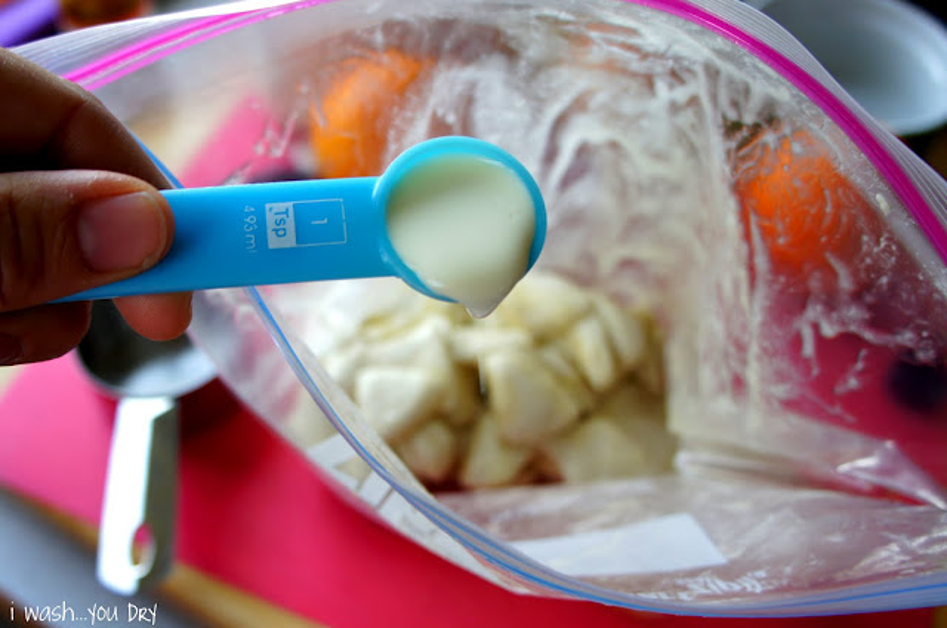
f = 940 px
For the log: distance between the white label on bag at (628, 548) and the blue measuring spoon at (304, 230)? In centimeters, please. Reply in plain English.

The distance from the white label on bag at (628, 548) to the blue measuring spoon at (304, 230) is 12.8 centimeters.

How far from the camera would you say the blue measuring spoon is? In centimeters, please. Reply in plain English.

The distance from the camera to the blue measuring spoon is 20.4 centimeters.

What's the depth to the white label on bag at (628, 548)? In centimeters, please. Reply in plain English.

The white label on bag at (628, 548) appears at a camera distance of 26.0 centimeters.

